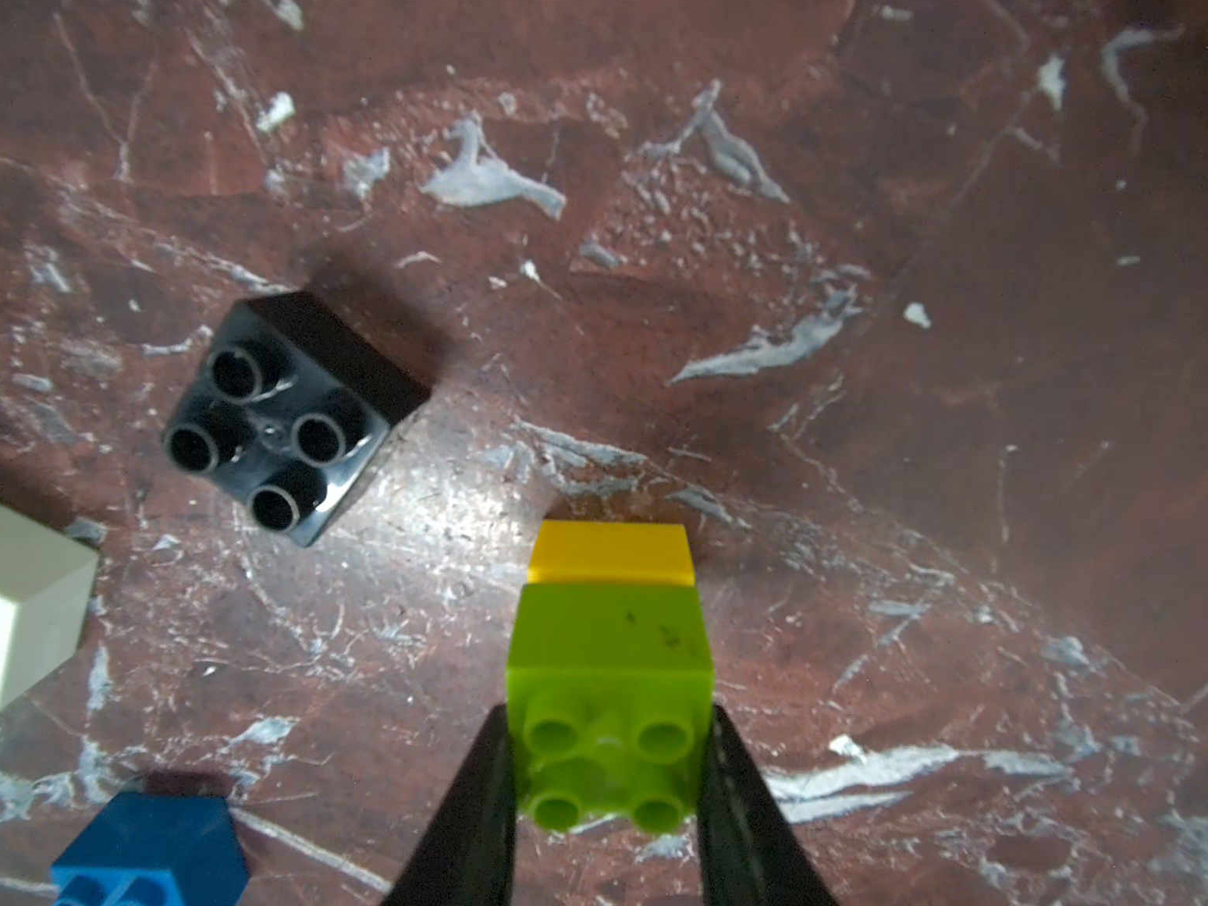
### Moving the small blue brick located at (155, 852) only sideways to close the gap with the lime green brick located at (608, 663), does it go right or left?
Right

### Pulled directly away from the camera, would the lime green brick located at (608, 663) lead the way ahead of the small blue brick located at (155, 852)?
No

### To shove the small blue brick located at (155, 852) toward the middle of the image, which side of it do you press on, right or left?
Left

